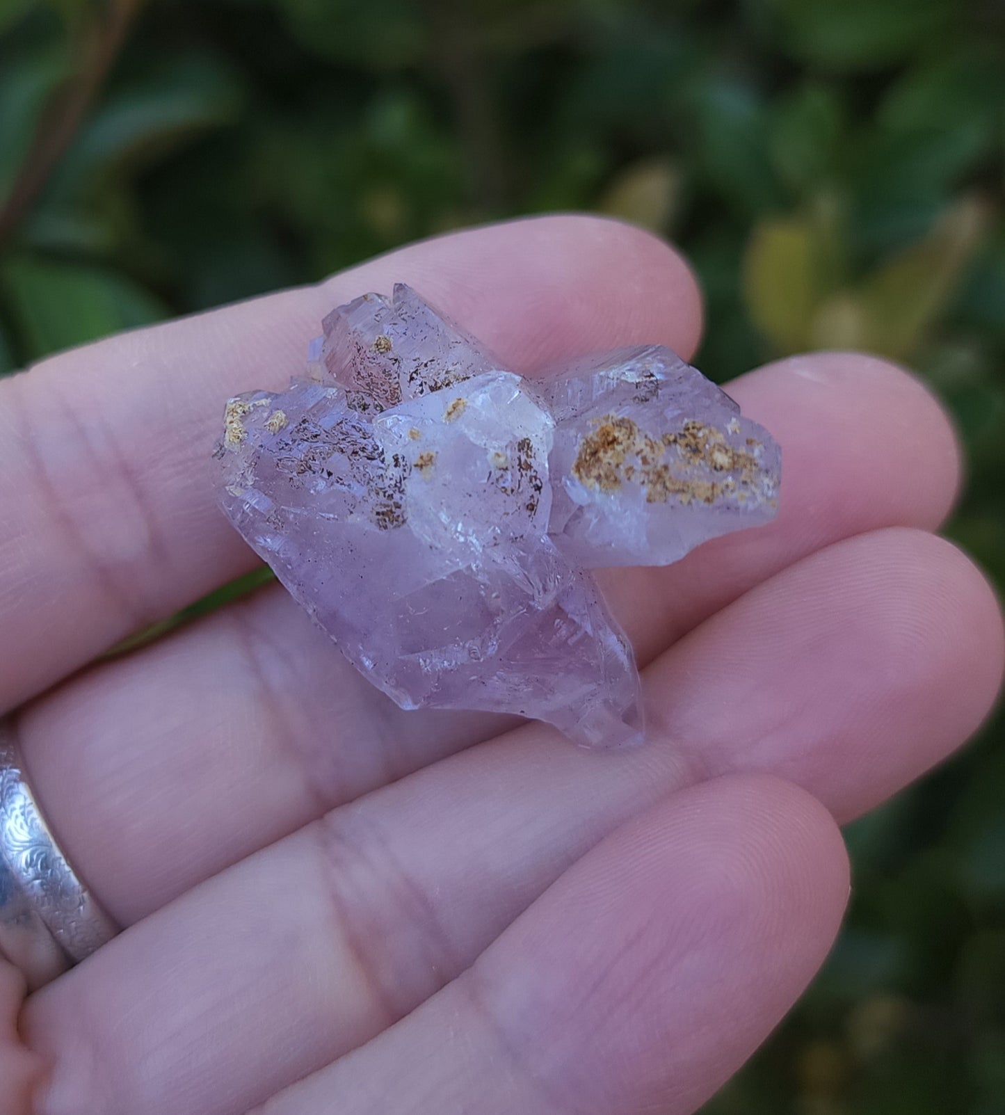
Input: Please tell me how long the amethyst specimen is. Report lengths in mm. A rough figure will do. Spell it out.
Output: Forty-two millimetres
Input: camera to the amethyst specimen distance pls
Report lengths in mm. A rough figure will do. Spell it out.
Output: One hundred thirty-one millimetres
